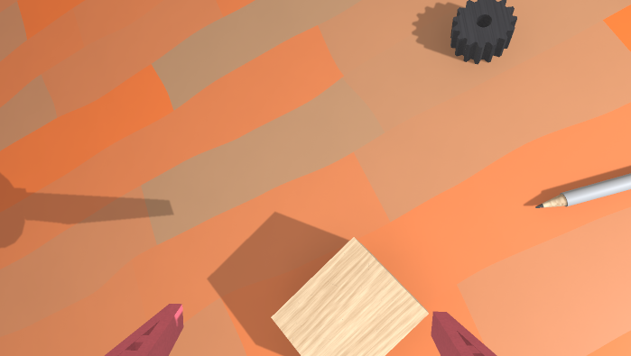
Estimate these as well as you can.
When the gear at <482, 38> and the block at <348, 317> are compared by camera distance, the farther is the gear.
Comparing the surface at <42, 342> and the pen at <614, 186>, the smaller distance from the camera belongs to the pen at <614, 186>.
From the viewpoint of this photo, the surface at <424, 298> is 25.7 cm away.
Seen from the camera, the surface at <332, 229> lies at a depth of 28.3 cm.
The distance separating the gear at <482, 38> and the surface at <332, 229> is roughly 16.2 cm.
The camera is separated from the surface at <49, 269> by 33.2 cm.
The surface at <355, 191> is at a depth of 28.7 cm.
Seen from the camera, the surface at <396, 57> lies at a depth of 30.7 cm.
